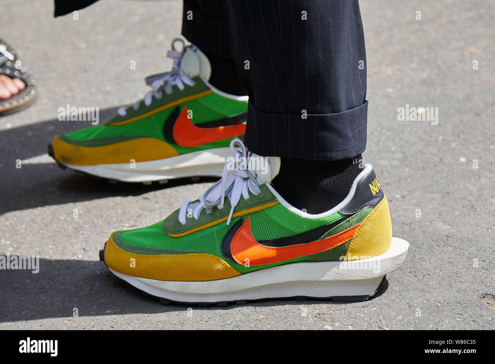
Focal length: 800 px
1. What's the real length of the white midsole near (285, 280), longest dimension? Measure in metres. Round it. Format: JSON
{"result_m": 0.29}
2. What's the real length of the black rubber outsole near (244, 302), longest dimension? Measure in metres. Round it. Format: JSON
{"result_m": 0.27}
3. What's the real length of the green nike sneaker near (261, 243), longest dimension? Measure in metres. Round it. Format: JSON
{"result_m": 0.31}
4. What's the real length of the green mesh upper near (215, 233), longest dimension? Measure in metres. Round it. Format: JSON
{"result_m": 0.22}
